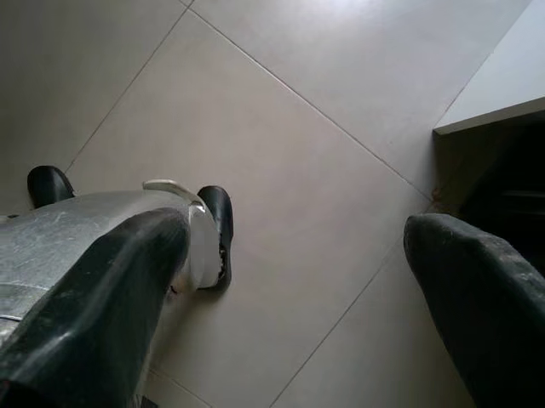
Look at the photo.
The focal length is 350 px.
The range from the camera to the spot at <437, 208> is sixty-five centimetres.
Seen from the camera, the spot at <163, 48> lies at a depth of sixty-three centimetres.
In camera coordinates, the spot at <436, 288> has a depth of nine centimetres.
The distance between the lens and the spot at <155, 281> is eight centimetres.
